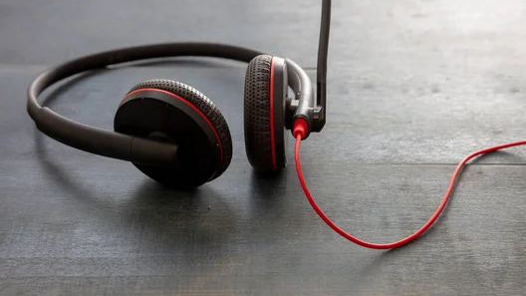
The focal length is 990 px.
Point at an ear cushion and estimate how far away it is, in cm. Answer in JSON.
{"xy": [264, 115], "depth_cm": 51.0}
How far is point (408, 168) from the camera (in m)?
0.563
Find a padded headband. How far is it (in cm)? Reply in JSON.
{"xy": [129, 142], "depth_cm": 51.4}
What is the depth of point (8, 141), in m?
0.583
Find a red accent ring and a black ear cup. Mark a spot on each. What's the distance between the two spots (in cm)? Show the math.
Red accent ring: pixel (272, 115), depth: about 51.0 cm
Black ear cup: pixel (178, 129), depth: about 50.8 cm
Gap in the image plane: about 4.9 cm
Depth gap = 51.0 - 50.8 = 0.2 cm
Distance = sqrt(gap in the image plane^2 + depth gap^2) = sqrt(4.9^2 + 0.2^2) = 4.9 cm
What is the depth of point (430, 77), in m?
0.655
